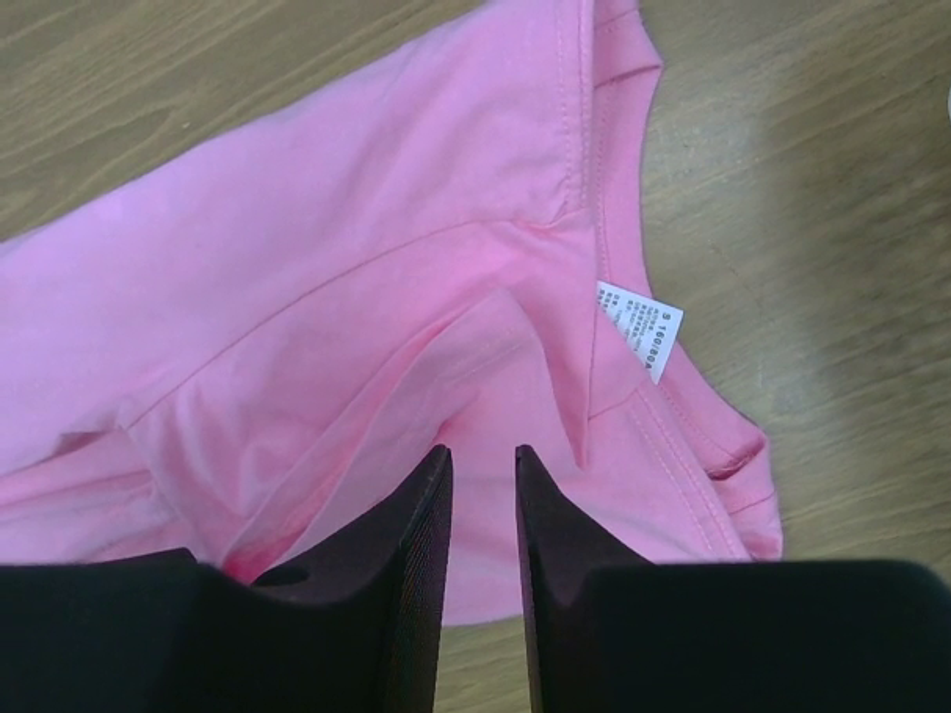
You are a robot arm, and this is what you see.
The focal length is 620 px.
Is the gripper's aim off the white tag @ column 649, row 322 by no more than 3.5cm? Write 1 for yes and 0 for no.
=> 0
If I'm looking through this camera, how far away is the pink cloth @ column 350, row 285, in cm? Digits only.
=> 23.9
The white tag @ column 649, row 322: how far in front of the fingers, along the direction the hand points, in cm? Digits only.
=> 8.7
Determine the left-right offset of the pink cloth @ column 350, row 285 from the fingertips. Answer in cm. Digits only. Count left as positive.
=> 5.4
